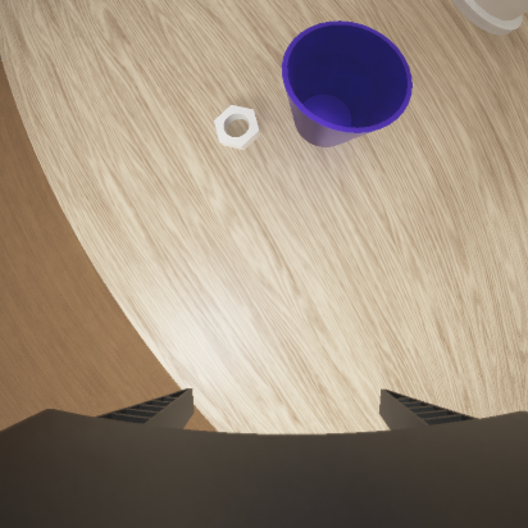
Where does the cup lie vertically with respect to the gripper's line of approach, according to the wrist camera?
Estimate: 21.8 cm up.
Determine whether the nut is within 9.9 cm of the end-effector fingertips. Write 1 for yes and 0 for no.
0
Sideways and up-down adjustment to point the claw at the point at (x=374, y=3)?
The offset is 8.2 cm right and 33.6 cm up.
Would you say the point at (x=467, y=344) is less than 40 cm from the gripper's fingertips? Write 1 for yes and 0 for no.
1
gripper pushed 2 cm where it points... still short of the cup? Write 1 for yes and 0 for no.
1
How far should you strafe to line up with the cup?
I'd say 4.3 cm right.
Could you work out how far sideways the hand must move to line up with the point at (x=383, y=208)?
Around 8.4 cm right.
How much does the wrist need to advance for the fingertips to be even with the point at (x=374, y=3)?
The point at (x=374, y=3) is 3.2 cm ahead.
